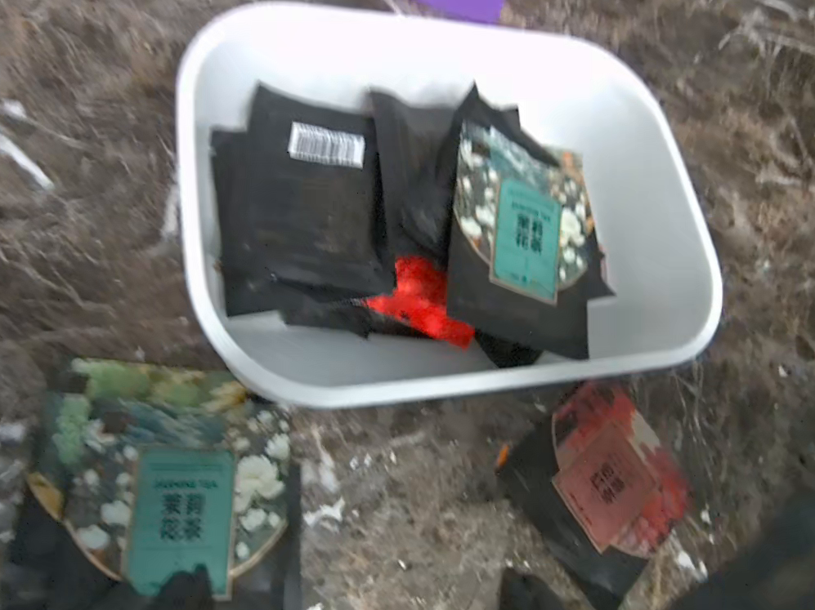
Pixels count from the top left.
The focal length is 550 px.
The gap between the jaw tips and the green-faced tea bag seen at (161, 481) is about 14cm.
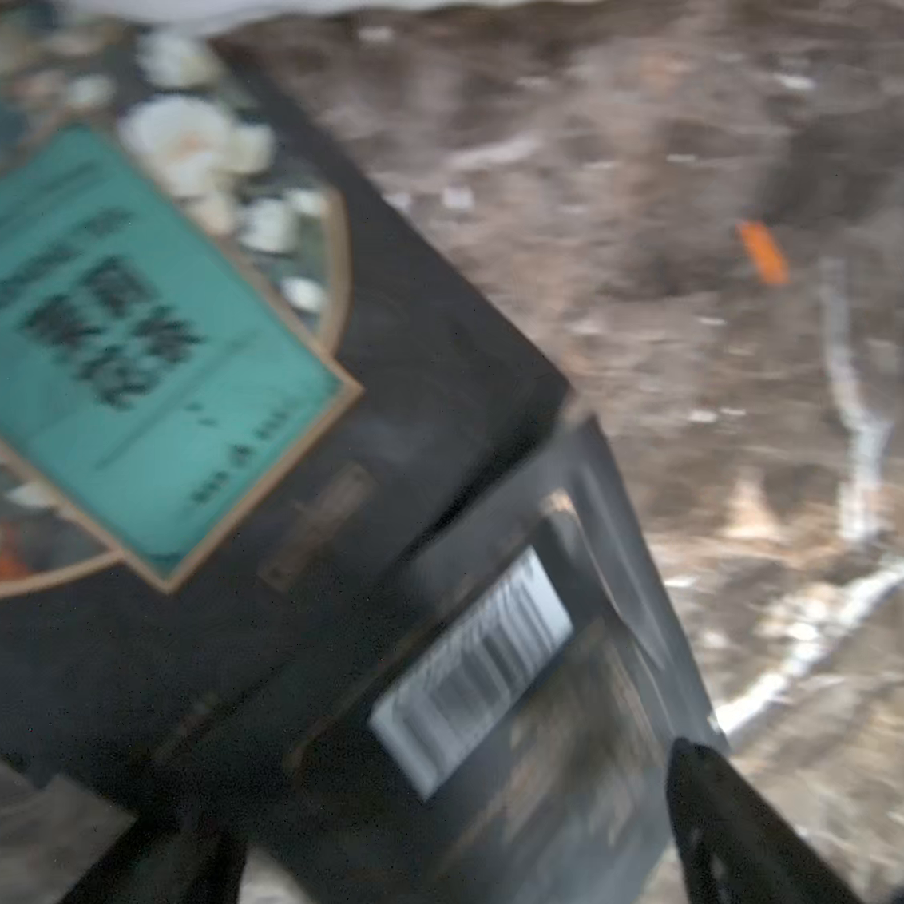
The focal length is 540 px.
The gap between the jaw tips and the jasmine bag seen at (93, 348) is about 8cm.
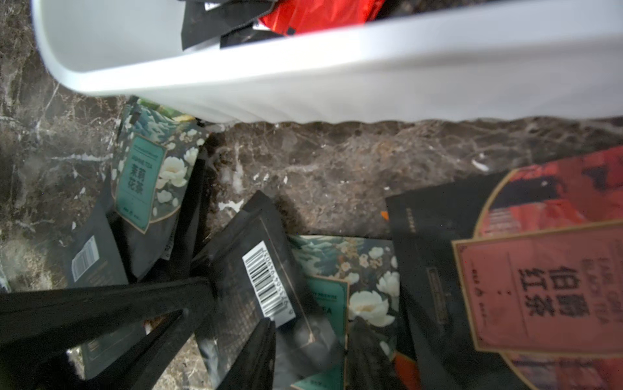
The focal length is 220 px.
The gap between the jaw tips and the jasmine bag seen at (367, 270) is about 3cm.
